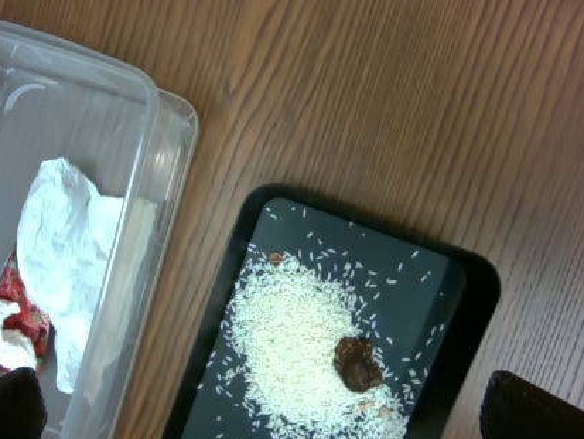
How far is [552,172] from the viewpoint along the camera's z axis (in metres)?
0.356

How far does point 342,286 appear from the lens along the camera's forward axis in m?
0.365

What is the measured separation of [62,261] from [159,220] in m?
0.079

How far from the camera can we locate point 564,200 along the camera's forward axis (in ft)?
1.170

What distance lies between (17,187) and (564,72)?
17.37 inches

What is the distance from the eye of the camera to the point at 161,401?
0.382m

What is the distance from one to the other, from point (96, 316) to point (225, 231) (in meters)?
0.124

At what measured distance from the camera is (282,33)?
360 mm

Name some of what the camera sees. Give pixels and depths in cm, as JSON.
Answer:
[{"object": "napkin", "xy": [67, 257], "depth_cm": 34.2}, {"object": "red wrapper", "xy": [24, 306], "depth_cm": 34.9}, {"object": "brown scrap", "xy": [357, 363], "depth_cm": 36.4}, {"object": "black tray", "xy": [456, 299], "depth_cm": 36.3}]

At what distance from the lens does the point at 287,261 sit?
0.367 metres

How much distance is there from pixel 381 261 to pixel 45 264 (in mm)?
257

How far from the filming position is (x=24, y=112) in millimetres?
368

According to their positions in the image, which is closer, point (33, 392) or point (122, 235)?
point (33, 392)

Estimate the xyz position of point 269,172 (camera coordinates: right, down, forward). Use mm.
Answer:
(-19, -38, 366)

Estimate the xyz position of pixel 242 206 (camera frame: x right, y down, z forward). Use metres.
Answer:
(-0.040, -0.011, 0.367)

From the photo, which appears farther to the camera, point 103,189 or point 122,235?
point 103,189

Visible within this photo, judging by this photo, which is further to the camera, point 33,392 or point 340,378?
point 340,378

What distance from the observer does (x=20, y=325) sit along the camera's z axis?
13.83 inches
